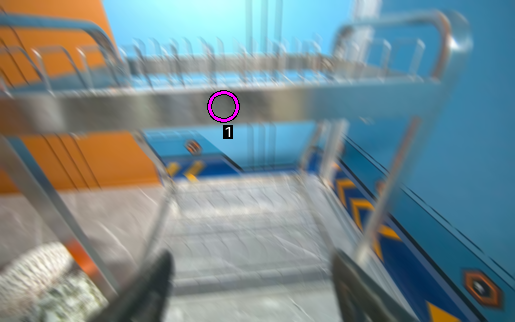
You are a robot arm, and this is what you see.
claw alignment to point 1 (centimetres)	2.5 to the left, 5.7 up
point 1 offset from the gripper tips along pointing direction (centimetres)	8.7
